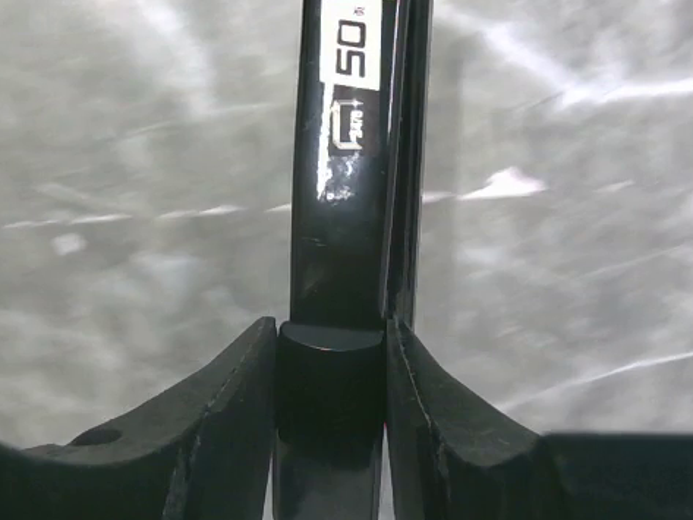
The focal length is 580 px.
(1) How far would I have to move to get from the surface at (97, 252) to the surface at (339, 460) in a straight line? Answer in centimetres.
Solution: 12.7 cm
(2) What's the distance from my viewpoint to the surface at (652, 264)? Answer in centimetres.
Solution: 22.2 cm
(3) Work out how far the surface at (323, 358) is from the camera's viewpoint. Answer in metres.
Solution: 0.131 m
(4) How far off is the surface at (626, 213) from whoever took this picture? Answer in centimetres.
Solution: 21.6 cm
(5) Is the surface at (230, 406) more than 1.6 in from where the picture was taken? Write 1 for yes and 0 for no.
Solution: 1
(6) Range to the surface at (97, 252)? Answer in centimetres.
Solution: 21.1 cm
